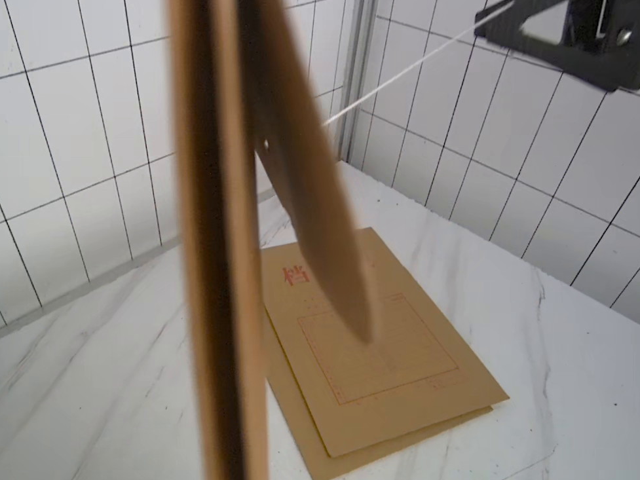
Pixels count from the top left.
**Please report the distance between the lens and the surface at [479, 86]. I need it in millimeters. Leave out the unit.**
774

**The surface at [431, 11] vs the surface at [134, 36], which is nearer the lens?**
surface at [134, 36]

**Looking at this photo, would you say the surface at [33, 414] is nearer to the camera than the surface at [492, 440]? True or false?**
True

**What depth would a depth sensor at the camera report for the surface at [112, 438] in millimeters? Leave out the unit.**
444

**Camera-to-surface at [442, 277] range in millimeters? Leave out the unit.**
731

